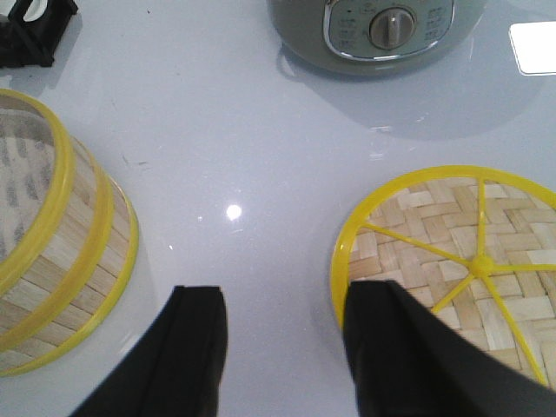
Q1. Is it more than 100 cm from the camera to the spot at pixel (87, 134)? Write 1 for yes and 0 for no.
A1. 0

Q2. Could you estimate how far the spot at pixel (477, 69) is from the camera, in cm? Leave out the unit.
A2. 47.0

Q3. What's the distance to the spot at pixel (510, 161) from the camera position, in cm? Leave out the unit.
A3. 40.9

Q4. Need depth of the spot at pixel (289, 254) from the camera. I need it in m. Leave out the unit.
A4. 0.390

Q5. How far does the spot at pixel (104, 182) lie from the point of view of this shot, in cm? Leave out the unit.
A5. 38.1

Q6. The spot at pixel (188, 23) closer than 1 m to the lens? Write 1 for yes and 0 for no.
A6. 1

